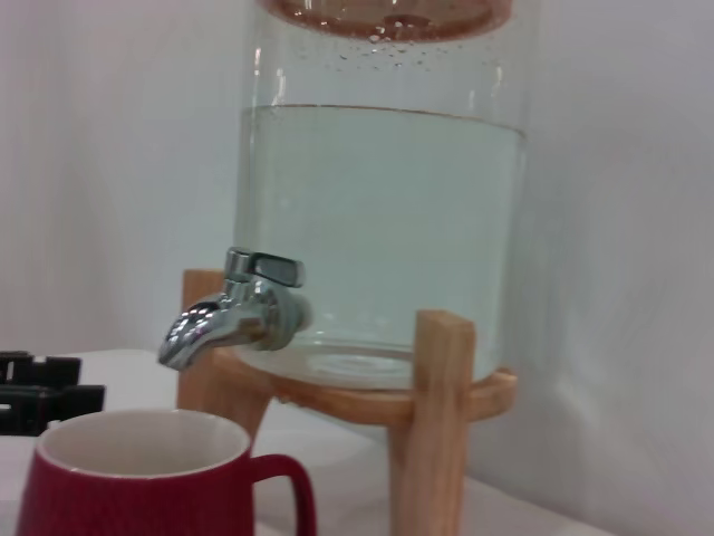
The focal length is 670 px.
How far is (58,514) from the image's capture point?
0.233 m

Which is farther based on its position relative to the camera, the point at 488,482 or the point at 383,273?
the point at 488,482

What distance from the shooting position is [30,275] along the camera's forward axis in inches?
39.15

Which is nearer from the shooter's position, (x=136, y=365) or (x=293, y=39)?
(x=293, y=39)

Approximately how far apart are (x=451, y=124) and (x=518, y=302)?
0.195 meters

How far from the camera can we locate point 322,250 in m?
0.314

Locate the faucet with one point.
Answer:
[232, 309]

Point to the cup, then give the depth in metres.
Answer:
[146,484], 0.231 metres

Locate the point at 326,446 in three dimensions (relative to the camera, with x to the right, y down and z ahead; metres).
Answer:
(-0.030, 0.137, 0.527)

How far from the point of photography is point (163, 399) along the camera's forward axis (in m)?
0.614

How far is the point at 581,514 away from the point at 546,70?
29.0cm

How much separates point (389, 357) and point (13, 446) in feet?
0.991

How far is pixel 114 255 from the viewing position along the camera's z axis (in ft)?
2.754

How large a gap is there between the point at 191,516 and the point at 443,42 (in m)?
0.218

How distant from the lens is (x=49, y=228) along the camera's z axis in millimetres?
950

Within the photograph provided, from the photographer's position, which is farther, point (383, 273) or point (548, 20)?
point (548, 20)

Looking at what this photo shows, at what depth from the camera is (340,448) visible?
1.729 feet

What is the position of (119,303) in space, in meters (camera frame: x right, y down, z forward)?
(-0.300, 0.040, 0.834)

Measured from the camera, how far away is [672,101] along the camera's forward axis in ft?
1.286
